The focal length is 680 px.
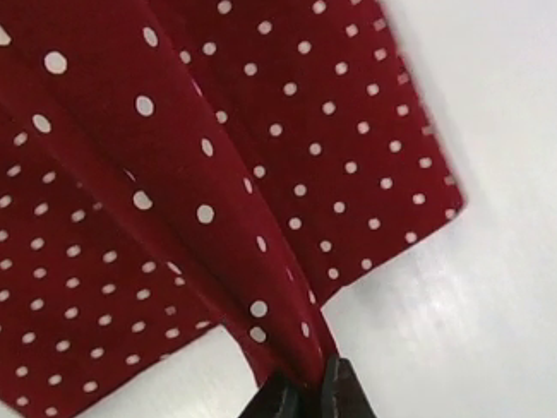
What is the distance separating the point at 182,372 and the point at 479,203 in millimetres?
129

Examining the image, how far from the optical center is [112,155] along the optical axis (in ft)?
0.45

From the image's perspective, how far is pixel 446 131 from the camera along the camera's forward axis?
24.5 cm

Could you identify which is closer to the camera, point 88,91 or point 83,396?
point 88,91

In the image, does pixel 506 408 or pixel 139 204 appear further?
pixel 506 408

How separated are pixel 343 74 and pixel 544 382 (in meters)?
0.14

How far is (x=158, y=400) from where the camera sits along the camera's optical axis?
0.26 m

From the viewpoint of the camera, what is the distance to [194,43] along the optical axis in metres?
0.24

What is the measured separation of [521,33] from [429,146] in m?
0.05

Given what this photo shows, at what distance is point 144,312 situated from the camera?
250 mm

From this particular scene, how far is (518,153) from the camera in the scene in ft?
0.81

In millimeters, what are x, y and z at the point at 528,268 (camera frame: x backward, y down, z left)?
(-252, 22, -96)

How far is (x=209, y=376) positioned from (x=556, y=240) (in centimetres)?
14.2

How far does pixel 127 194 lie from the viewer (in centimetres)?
14.0

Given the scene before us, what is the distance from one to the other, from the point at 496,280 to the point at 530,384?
0.05m

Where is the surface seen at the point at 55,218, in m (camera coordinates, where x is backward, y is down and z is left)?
(-0.247, 0.004, 0.078)

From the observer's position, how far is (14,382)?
0.827 feet

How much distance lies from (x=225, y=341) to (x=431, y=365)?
8.0 cm

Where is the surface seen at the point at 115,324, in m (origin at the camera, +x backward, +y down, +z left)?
(-0.251, 0.043, 0.059)

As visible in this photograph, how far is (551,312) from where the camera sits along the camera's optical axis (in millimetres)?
254

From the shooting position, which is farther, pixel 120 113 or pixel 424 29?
pixel 424 29
